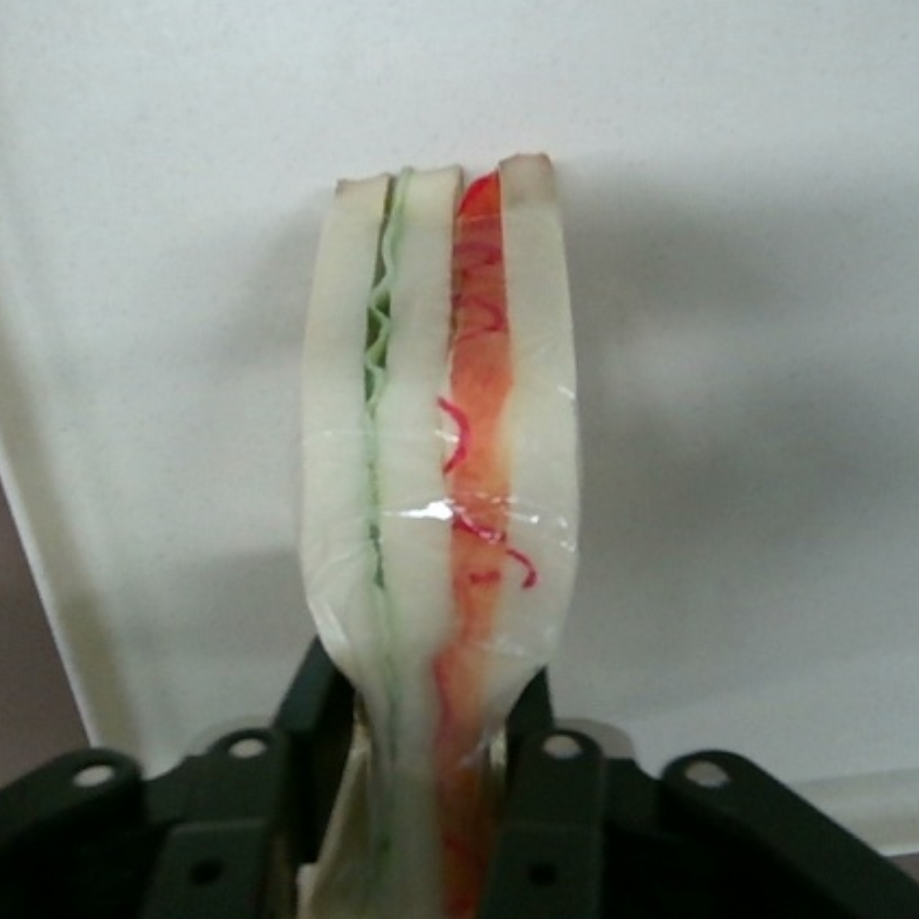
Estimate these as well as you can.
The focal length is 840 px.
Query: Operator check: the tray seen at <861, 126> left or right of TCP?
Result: right
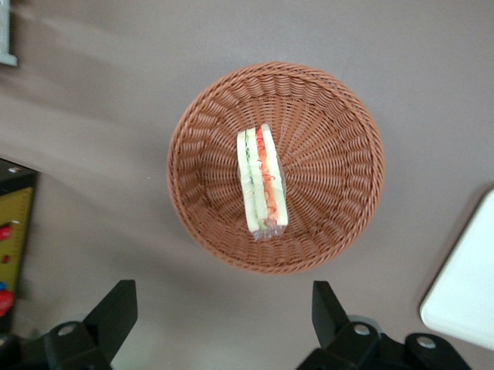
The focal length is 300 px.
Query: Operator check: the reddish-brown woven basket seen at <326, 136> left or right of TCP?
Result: right
